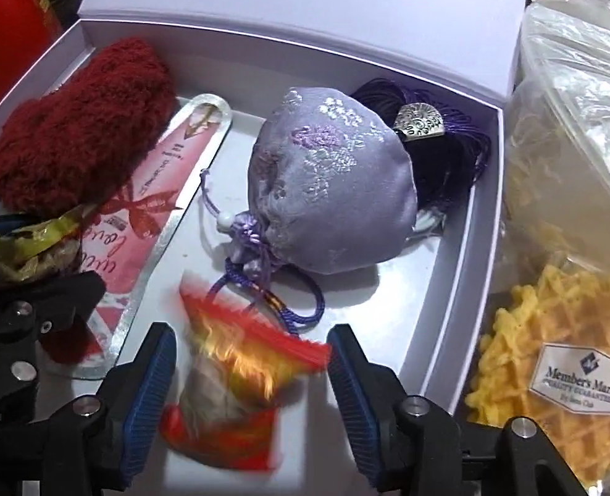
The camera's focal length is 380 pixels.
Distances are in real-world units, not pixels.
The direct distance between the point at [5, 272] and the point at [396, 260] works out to 148 mm.
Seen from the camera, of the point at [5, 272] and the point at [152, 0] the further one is the point at [152, 0].
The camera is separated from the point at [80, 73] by 145 mm.
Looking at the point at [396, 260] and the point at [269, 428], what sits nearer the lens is the point at [269, 428].
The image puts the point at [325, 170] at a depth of 112 mm.
